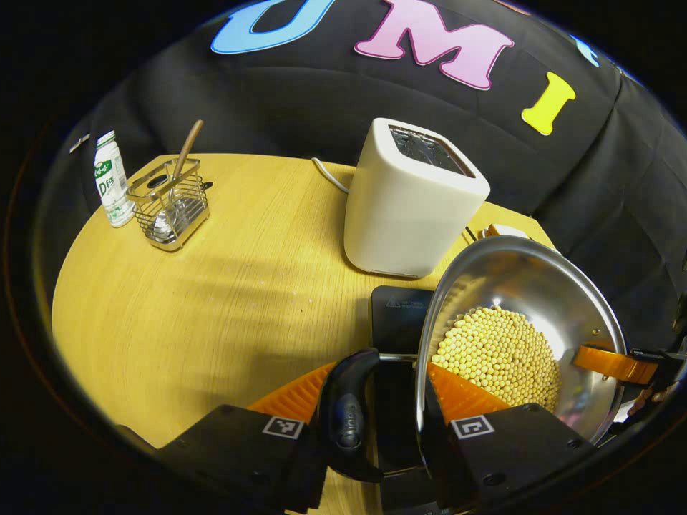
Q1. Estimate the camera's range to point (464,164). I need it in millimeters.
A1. The depth of point (464,164) is 229 mm.

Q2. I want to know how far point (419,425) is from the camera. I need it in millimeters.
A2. The distance from the camera to point (419,425) is 67 mm.

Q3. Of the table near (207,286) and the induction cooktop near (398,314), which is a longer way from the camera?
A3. Comparing the induction cooktop near (398,314) and the table near (207,286), the more distant object is the table.

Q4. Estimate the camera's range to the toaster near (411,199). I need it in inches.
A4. The toaster near (411,199) is at a depth of 7.9 in.

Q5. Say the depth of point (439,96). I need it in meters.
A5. The distance between the lens and point (439,96) is 0.410 m.

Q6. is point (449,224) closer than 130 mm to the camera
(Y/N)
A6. N.

